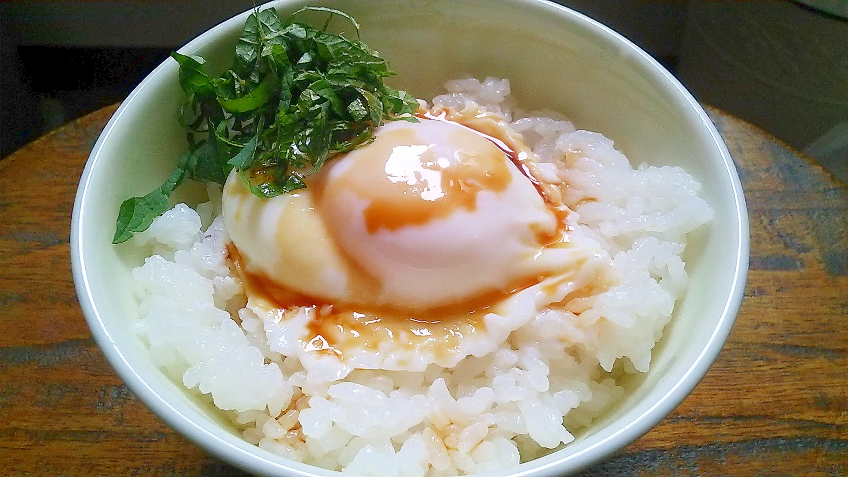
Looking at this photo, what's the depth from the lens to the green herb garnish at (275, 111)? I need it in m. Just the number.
0.191
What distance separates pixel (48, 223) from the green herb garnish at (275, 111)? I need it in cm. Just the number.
7.6
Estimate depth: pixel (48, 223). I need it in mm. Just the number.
235
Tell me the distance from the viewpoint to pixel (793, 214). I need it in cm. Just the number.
24.1
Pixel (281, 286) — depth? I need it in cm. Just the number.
18.3
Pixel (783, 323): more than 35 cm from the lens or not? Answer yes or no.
no
